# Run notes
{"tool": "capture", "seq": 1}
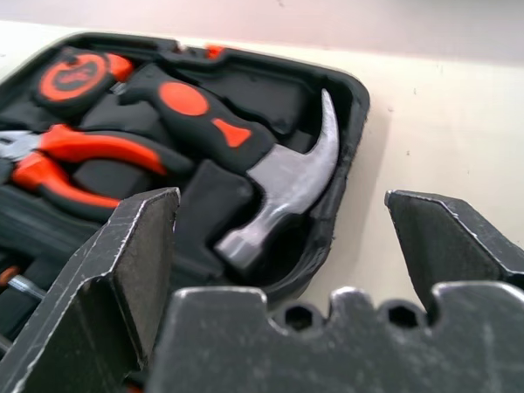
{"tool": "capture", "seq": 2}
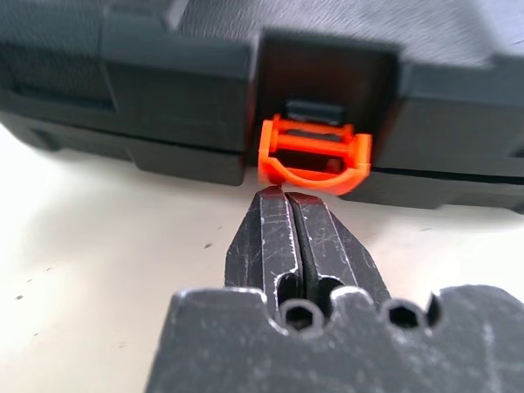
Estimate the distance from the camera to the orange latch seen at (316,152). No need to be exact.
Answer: Approx. 9 cm
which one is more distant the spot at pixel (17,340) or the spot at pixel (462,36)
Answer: The spot at pixel (17,340)
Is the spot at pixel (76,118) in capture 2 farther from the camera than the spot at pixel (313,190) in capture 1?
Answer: No
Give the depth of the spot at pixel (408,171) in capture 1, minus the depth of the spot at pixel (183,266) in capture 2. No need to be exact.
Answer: 7 cm
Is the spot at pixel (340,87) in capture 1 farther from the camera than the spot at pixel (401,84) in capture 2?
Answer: Yes
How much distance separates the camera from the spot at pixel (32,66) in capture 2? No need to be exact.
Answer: Approx. 9 cm
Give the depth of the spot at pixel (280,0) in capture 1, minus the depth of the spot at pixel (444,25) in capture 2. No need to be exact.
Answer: 21 cm
